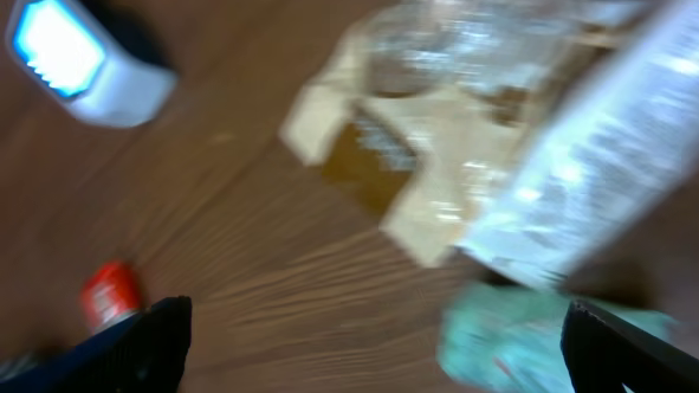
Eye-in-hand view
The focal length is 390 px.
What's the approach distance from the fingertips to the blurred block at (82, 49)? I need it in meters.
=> approx. 0.306 meters
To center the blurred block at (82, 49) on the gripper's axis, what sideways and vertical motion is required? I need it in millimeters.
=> left: 281 millimeters; up: 33 millimeters
